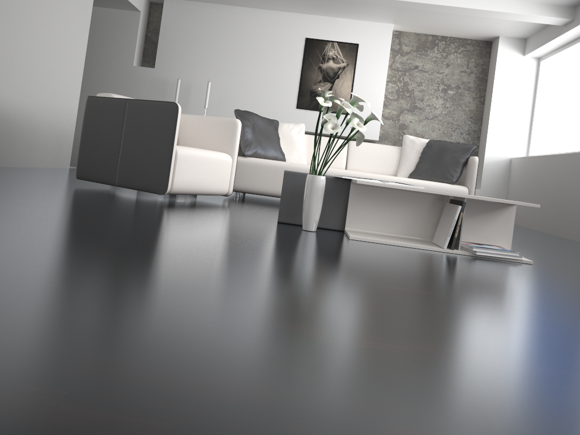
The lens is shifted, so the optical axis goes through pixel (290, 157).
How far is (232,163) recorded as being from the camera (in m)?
3.85

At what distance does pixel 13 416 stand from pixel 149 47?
729 centimetres

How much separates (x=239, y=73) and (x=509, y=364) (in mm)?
6327

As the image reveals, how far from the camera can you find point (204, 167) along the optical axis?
11.6 feet

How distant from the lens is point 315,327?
1.07m

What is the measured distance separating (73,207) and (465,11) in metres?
4.82

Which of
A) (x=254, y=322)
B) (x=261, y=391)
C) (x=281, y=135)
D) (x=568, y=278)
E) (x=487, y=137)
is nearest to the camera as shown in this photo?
(x=261, y=391)

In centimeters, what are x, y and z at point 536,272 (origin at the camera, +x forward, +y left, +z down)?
(233, -115, 54)

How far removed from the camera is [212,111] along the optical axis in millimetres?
7022

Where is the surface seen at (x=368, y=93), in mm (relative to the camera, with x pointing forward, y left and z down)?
(6897, -1085, -892)

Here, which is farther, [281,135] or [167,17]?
[167,17]

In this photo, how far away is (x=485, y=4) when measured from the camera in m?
5.53

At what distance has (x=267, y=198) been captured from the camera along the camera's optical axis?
5013 mm

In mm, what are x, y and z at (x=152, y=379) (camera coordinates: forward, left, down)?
(723, 200, 322)

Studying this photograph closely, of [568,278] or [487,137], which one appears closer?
[568,278]

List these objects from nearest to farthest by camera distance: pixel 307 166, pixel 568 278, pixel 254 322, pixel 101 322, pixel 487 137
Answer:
pixel 101 322 → pixel 254 322 → pixel 568 278 → pixel 307 166 → pixel 487 137

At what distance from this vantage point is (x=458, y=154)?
4.64 meters

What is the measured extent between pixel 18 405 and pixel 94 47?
23.8 ft

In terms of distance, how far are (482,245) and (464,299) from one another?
1304mm

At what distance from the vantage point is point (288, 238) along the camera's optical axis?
236cm

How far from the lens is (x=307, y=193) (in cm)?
275

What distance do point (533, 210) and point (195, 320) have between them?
5748 millimetres

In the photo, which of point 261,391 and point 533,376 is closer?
point 261,391
